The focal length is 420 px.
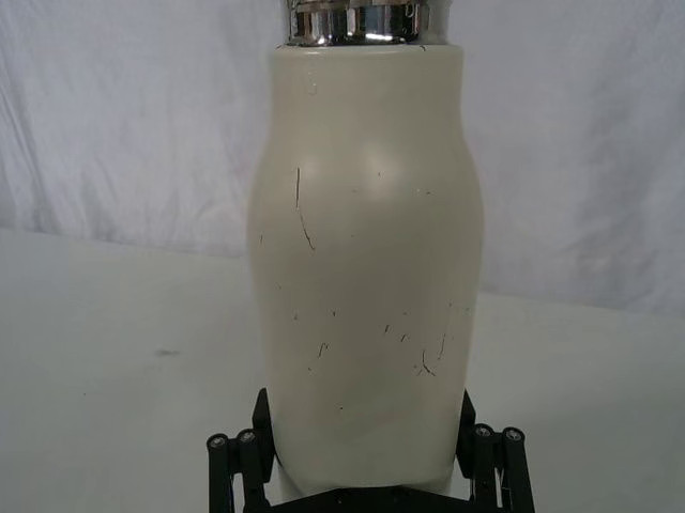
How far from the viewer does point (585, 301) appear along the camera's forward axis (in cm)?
42.9

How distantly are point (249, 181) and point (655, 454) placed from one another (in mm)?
441

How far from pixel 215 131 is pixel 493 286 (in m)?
0.358

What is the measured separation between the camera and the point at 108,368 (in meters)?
0.321

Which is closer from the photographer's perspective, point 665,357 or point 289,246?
point 289,246

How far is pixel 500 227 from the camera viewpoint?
42.3 cm

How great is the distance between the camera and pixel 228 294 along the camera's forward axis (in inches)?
16.42

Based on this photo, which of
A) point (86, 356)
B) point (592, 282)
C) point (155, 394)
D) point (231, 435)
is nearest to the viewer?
point (231, 435)

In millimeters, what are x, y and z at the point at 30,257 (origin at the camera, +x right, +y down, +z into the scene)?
(-396, -8, 524)

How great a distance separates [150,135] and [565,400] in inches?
20.42

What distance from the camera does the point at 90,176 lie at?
57.3 cm

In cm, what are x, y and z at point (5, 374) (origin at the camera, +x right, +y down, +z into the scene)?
(-25.9, 8.5, 31.7)

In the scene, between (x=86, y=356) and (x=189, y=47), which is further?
(x=189, y=47)

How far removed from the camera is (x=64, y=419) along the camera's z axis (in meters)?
0.274

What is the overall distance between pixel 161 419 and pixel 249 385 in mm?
60

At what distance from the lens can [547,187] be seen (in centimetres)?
39.5

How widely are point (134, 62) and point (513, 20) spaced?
409 millimetres

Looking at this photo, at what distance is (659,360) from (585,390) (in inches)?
2.93

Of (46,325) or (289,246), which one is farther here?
(46,325)

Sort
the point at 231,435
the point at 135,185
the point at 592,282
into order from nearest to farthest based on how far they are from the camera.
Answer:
the point at 231,435, the point at 592,282, the point at 135,185

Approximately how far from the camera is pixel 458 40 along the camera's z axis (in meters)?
0.369

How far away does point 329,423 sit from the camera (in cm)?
12.3

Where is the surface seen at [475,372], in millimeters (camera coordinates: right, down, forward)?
(94, 79, 305)
